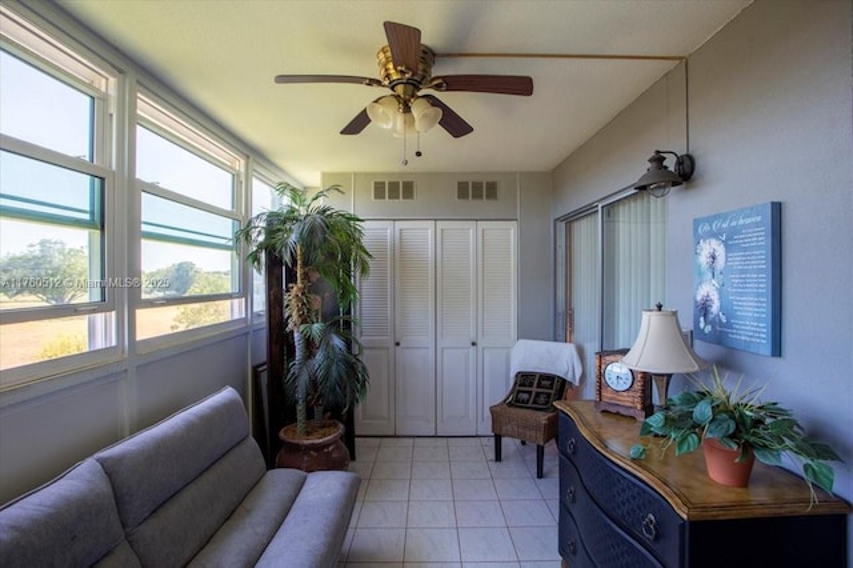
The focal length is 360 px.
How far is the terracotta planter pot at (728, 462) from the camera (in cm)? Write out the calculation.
Endpoints: (701, 447), (753, 466)
Physical size ≈ 16.9 cm
Size in pixels = √((753 − 701)² + (466 − 447)²) = 55 px
Depth = focal length × physical size ÷ size in pixels = 360 × 16.9 ÷ 55 = 110.6 cm
